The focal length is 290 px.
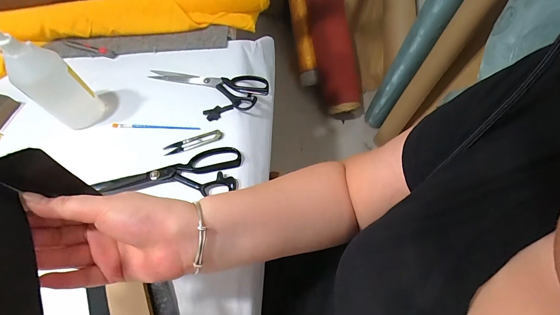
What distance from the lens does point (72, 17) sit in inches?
24.27

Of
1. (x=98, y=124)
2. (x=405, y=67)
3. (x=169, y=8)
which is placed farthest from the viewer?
(x=405, y=67)

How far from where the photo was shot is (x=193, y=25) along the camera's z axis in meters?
0.631

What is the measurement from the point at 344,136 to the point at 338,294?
108.6cm

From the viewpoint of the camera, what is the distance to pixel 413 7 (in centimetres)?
158.4

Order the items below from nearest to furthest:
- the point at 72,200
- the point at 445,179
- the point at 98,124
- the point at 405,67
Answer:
the point at 445,179 → the point at 72,200 → the point at 98,124 → the point at 405,67

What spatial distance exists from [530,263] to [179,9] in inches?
26.76

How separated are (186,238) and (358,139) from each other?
114.4cm

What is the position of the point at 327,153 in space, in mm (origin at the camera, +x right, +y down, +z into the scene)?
(217, -16, 1315)

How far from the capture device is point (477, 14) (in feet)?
2.435

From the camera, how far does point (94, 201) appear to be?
0.252 metres

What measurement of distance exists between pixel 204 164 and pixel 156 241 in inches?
9.46

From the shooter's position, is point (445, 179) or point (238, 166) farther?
point (238, 166)

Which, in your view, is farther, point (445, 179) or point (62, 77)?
point (62, 77)

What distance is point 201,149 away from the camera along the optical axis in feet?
1.622

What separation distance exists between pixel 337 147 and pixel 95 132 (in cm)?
97.7

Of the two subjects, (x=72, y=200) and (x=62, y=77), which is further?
(x=62, y=77)

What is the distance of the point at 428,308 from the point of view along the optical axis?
20.7 cm

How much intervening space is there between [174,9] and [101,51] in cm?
17.8

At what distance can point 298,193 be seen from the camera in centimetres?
33.2

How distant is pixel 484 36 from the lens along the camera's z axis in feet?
2.648

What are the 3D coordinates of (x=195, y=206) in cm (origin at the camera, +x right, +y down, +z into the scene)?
(-8.1, 4.7, 27.7)

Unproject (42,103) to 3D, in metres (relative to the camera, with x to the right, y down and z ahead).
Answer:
(-0.383, -0.088, 0.466)
